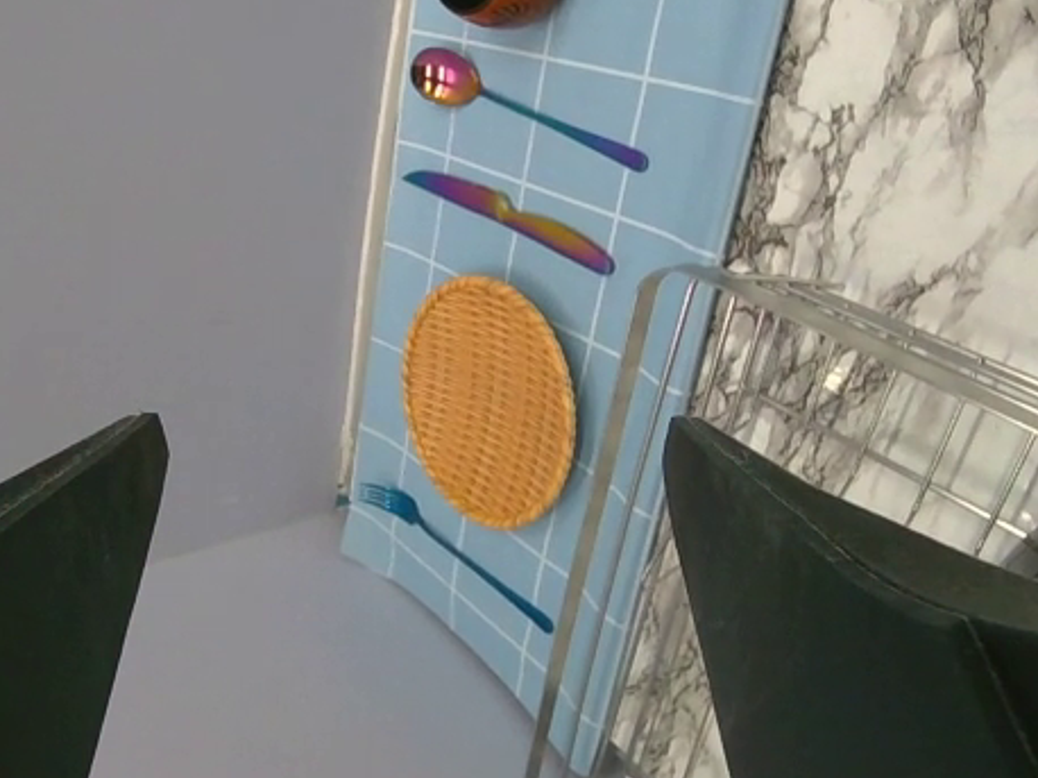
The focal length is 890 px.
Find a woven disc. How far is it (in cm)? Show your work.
Location: (486, 375)
Opposite edges: (489, 280), (489, 525)
Apparent size = 525 − 280 = 245 px
Real size ≈ 17.5 cm
Depth = focal length × real size ÷ apparent size = 890 × 17.5 ÷ 245 = 63.6 cm
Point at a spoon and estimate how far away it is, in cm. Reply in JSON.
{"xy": [447, 75], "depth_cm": 61.8}
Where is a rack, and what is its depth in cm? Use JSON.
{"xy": [946, 438], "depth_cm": 40.5}
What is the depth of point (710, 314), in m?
0.495
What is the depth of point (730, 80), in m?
0.467
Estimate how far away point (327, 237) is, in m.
0.742
